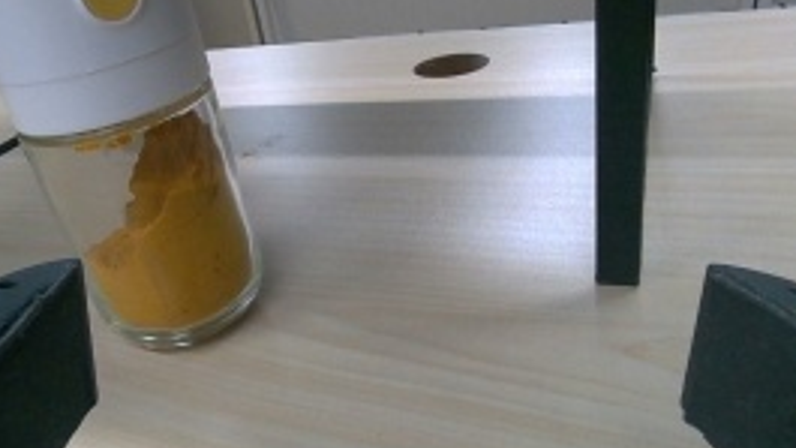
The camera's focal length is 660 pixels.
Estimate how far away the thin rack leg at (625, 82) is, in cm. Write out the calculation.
Real span ≈ 1.2 cm
Edges: (596, 82), (650, 82)
Apparent span = 650 - 596 = 54 px
Distance from the camera = focal length · real span / apparent span = 660 · 1.2 / 54 = 14.7 cm
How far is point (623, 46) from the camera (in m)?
0.148
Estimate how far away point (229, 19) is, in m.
1.639
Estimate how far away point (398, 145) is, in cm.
29.3
